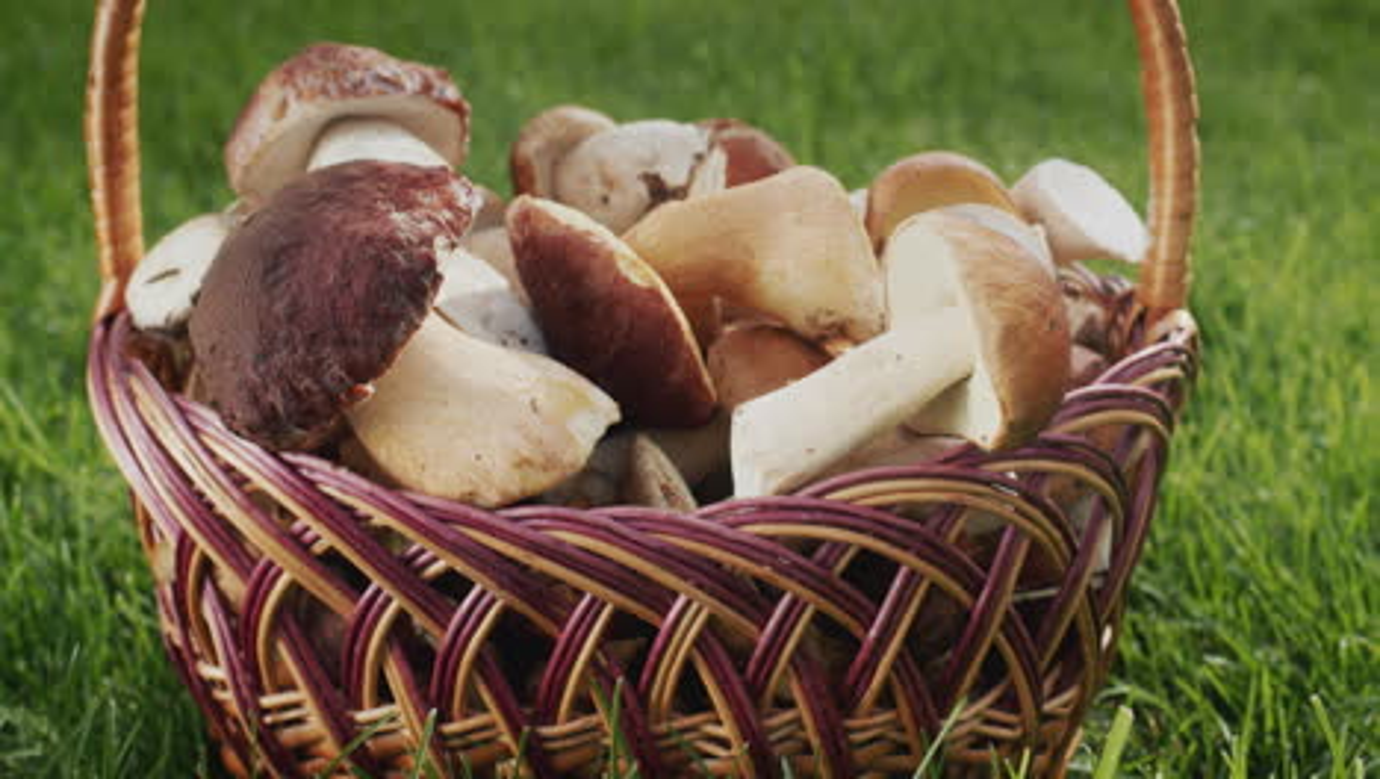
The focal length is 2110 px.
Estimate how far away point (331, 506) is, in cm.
62.4
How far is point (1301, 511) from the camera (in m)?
0.894
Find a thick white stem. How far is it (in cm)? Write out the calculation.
Pixel: (847, 402)
Opposite edges: (735, 470), (968, 329)
Apparent size = √((968 − 735)² + (470 − 329)²) = 272 px
Physical size ≈ 8.4 cm
Distance = focal length × physical size / apparent size = 2110 × 8.4 / 272 = 65.2 cm
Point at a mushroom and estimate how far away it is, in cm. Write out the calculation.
Pixel: (924, 361)
Opposite edges: (735, 476), (1054, 281)
Apparent size = √((1054 − 735)² + (476 − 281)²) = 374 px
Physical size ≈ 11.4 cm
Distance = focal length × physical size / apparent size = 2110 × 11.4 / 374 = 64.3 cm
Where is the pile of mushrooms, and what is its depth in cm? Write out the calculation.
Pixel: (614, 293)
Opposite edges: (137, 275), (1101, 320)
Apparent size = √((1101 − 137)² + (320 − 275)²) = 965 px
Physical size ≈ 31.2 cm
Distance = focal length × physical size / apparent size = 2110 × 31.2 / 965 = 68.2 cm
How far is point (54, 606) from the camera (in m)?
0.819
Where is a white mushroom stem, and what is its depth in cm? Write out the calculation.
Pixel: (479, 420)
Opposite edges: (349, 411), (611, 423)
Apparent size = √((611 − 349)² + (423 − 411)²) = 262 px
Physical size ≈ 8.1 cm
Distance = focal length × physical size / apparent size = 2110 × 8.1 / 262 = 65.2 cm
